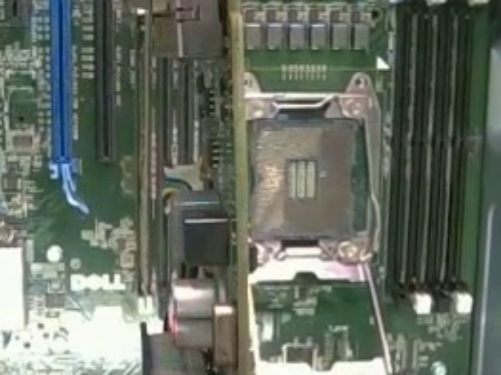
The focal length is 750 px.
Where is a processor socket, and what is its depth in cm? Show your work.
Pixel: (322, 176)
Edges: (313, 94), (316, 277)
Span in the image = sqrt((316 - 313)^2 + (277 - 94)^2) = 183 px
Actual span: about 8.8 cm
Depth = focal length * actual span / span in the image = 750 * 8.8 / 183 = 36.1 cm
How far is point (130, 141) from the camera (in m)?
0.358
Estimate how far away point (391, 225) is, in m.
0.369
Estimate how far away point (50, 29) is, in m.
0.347
